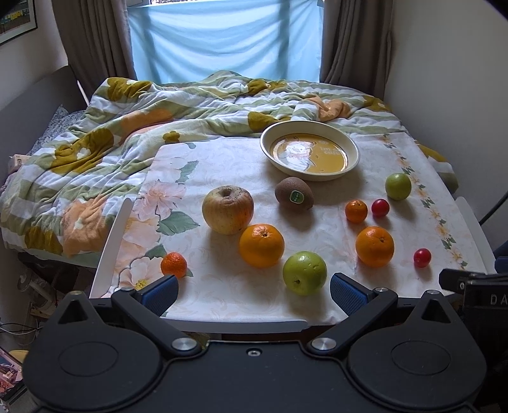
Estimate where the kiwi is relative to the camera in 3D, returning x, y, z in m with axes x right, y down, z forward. (0.058, -0.041, 0.345)
